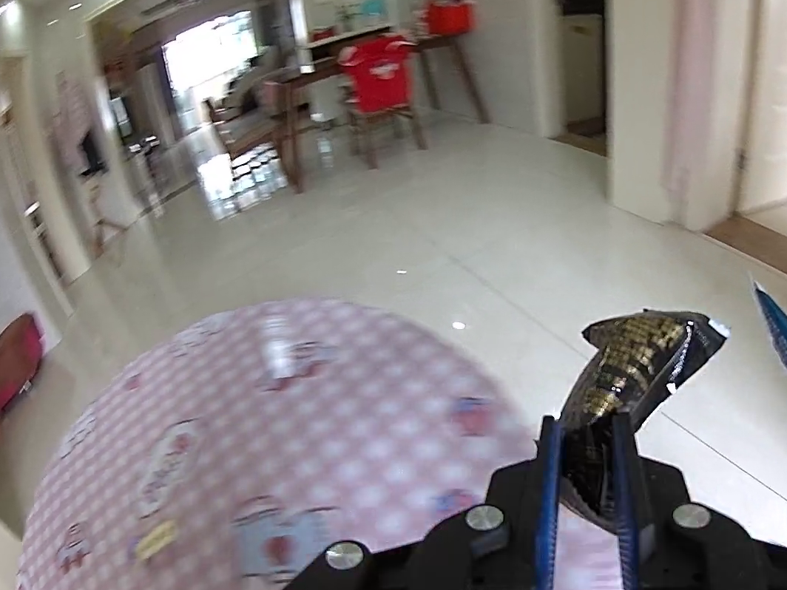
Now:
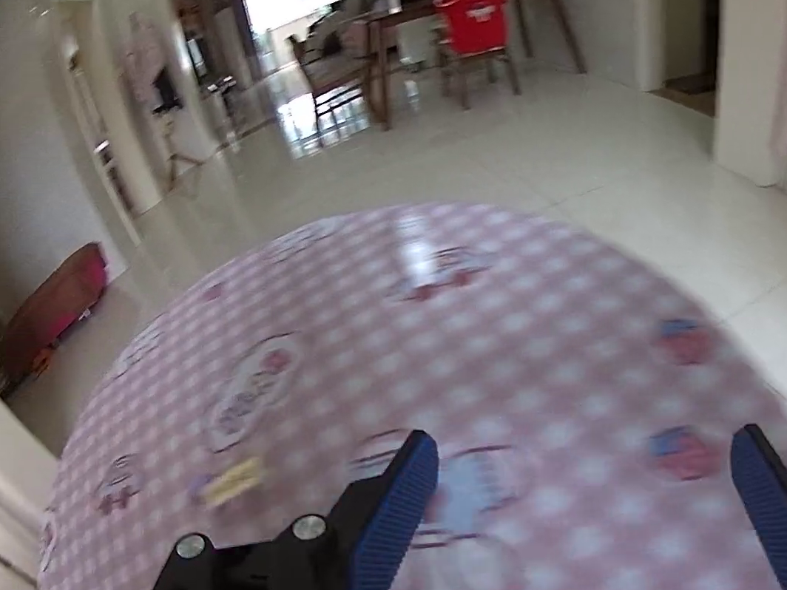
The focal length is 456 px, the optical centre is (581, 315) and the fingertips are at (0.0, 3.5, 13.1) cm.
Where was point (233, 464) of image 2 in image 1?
[155, 526]
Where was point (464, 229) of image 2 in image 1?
[317, 324]
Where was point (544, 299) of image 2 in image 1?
[369, 385]
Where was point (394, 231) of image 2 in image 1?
[263, 329]
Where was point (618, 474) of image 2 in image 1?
[409, 526]
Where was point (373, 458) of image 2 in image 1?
[247, 517]
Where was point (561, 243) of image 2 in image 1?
[388, 334]
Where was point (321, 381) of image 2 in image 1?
[212, 459]
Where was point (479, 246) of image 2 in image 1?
[326, 340]
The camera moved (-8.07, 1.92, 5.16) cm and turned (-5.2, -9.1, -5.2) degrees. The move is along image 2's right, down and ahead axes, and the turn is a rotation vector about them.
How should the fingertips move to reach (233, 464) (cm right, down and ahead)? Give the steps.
In image 1: (155, 526)
Lens distortion: too large to triangulate
Depth ~ 19.1 cm
Right of the camera ~ -19.7 cm
Down from the camera ~ 8.4 cm
From the fingertips = (right, down, depth) - fingertips = (-19.7, 8.4, 19.1) - (0.0, 3.5, 13.1) = (-19.7, 4.9, 6.0) cm
Between the fingers? no
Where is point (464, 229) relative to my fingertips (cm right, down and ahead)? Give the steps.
In image 1: (317, 324)
Lens distortion: too large to triangulate
Depth ~ 31.4 cm
Right of the camera ~ -8.3 cm
Down from the camera ~ -6.1 cm
From the fingertips = (right, down, depth) - fingertips = (-8.3, -6.1, 31.4) - (0.0, 3.5, 13.1) = (-8.3, -9.6, 18.3) cm
Between the fingers? no
